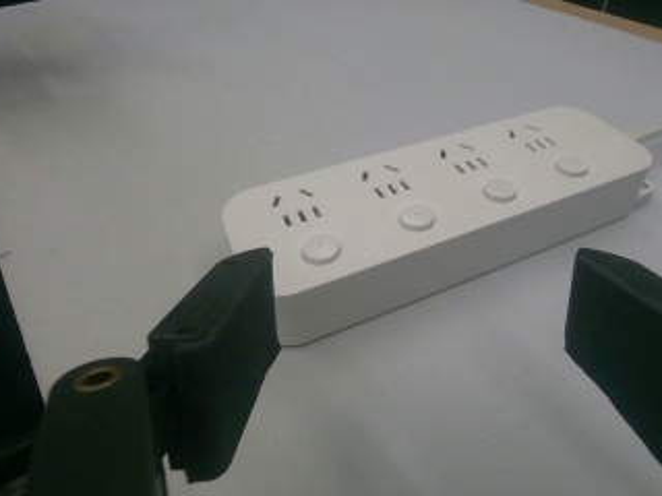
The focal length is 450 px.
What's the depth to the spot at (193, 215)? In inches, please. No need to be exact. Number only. 10
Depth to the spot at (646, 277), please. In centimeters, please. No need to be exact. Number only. 8
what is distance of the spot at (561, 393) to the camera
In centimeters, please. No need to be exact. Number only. 16
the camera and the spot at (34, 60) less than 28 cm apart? Nope
